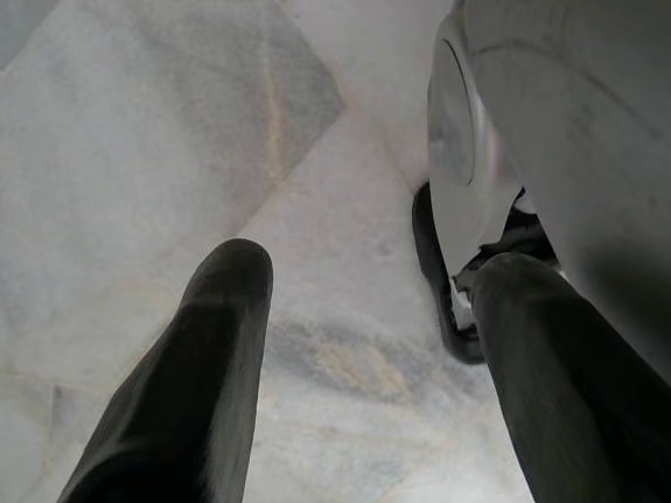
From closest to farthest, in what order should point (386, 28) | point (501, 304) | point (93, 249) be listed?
point (501, 304)
point (386, 28)
point (93, 249)

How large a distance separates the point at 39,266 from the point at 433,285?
46.8 cm

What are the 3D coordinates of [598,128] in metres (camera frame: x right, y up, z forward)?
(0.052, 0.024, 0.092)

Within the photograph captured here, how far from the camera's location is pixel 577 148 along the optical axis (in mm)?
100

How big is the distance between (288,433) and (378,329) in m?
0.163

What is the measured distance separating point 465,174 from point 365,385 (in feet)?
1.202

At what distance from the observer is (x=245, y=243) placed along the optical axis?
4.07 inches

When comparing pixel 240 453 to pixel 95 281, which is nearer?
pixel 240 453

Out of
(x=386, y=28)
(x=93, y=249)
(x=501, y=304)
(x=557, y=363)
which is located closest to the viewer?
(x=557, y=363)

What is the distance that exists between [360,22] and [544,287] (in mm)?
498

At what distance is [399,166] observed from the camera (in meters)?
0.519

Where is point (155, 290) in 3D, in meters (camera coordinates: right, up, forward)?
(-0.212, -0.045, 0.559)

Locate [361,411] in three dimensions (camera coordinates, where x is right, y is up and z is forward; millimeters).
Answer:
(29, -184, 544)

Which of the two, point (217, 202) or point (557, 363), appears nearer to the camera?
point (557, 363)

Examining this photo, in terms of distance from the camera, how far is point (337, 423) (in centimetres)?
54.8

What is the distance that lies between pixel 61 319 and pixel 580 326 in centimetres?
62.9

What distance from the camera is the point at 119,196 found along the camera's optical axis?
0.555 metres

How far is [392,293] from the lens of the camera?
531 mm

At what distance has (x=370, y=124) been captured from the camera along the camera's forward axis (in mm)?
518

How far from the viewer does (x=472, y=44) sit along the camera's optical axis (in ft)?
0.525

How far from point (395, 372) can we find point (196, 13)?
0.462 meters

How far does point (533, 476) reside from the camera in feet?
0.251

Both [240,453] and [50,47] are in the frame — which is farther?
[50,47]
